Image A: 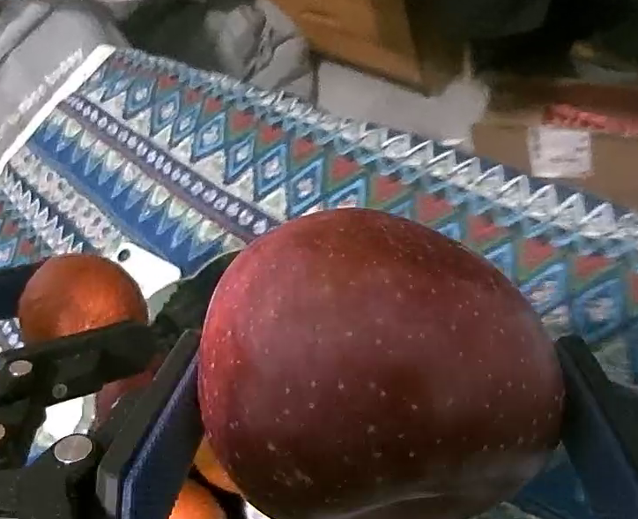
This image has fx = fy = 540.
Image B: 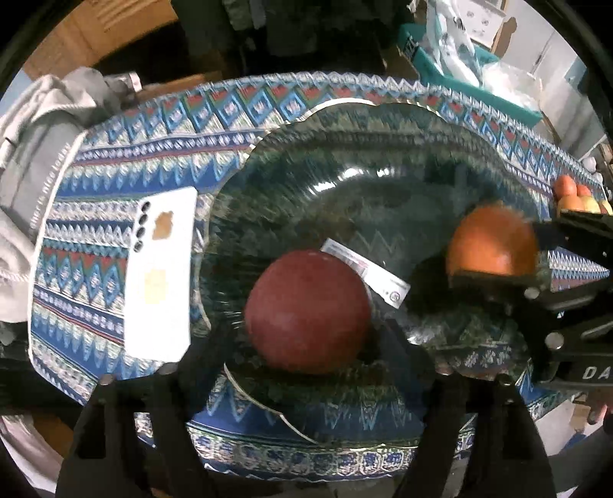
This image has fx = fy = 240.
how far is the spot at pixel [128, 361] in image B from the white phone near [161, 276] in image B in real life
91 mm
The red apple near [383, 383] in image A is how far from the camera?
85 mm
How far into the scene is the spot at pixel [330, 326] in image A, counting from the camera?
87 mm
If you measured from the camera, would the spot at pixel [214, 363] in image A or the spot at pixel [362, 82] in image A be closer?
the spot at pixel [214, 363] in image A
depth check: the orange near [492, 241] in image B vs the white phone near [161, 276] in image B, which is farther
the white phone
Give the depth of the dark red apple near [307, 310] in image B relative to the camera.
106 mm
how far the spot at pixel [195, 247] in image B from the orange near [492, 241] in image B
210 mm
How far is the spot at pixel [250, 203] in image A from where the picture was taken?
400 mm
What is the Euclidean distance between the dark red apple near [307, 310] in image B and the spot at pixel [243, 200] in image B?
121 mm
